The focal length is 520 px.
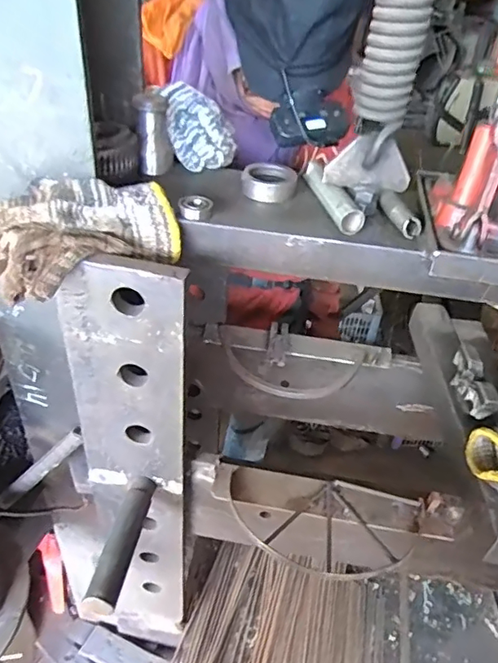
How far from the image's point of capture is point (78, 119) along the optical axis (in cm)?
46.3

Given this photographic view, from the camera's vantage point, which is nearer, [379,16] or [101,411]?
[379,16]

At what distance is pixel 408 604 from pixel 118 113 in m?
1.061

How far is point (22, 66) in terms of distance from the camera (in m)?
0.450

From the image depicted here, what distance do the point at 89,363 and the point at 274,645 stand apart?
0.751 meters

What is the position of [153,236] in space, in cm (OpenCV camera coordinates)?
(-9.4, -9.2, 51.4)

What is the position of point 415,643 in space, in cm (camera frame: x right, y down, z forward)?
(32.8, 61.7, 101.5)

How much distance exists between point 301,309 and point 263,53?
21.79 inches

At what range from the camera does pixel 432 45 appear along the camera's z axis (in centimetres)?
252.7

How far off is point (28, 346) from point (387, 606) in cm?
89.1

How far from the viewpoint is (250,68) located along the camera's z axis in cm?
66.1

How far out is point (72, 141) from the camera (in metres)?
0.480

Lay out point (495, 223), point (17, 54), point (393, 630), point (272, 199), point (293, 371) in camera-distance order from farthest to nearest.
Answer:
point (393, 630) > point (293, 371) > point (272, 199) > point (495, 223) > point (17, 54)

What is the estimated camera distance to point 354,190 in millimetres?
547

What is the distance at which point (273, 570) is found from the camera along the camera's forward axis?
3.618ft

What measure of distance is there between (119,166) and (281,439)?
4.590 ft

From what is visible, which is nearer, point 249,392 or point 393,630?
point 249,392

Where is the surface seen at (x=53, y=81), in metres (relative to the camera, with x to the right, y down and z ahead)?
(-0.168, -0.214, 0.454)

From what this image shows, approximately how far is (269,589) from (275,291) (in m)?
0.617

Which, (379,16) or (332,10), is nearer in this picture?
(379,16)

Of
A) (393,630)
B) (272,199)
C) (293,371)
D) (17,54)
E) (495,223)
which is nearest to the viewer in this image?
(17,54)

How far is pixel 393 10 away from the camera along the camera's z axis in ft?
1.469

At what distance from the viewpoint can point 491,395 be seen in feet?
2.108
